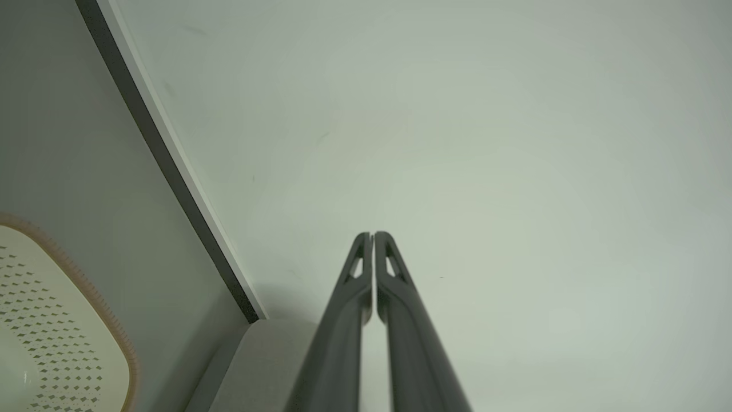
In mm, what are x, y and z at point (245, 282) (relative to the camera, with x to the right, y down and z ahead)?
(-341, 185, 781)

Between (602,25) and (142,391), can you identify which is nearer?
(602,25)

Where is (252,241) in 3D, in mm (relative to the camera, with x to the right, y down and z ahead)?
(-292, 61, 714)

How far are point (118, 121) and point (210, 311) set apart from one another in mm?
484

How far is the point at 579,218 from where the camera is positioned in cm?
61.4

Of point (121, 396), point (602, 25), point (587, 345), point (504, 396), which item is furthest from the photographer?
point (504, 396)

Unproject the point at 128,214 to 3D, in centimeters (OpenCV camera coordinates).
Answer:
(-45.7, -0.6, 52.1)

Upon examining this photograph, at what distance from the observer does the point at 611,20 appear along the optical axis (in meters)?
0.424

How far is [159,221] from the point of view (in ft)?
1.943

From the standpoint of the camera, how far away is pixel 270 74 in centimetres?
50.0

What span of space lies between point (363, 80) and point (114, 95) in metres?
0.473

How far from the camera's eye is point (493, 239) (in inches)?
26.01

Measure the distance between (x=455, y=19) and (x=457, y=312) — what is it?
27.68 inches

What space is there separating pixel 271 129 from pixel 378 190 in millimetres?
251

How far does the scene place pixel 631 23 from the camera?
16.64 inches

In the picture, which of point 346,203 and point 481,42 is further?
point 346,203

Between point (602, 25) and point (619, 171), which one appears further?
point (619, 171)

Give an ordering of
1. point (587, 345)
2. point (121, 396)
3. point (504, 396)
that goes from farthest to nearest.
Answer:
point (504, 396), point (587, 345), point (121, 396)

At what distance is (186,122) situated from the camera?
1.833ft

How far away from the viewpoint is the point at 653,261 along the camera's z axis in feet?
2.140

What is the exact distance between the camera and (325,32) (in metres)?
0.462

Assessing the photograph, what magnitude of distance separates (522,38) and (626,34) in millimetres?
171

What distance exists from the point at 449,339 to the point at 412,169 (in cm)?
57.9
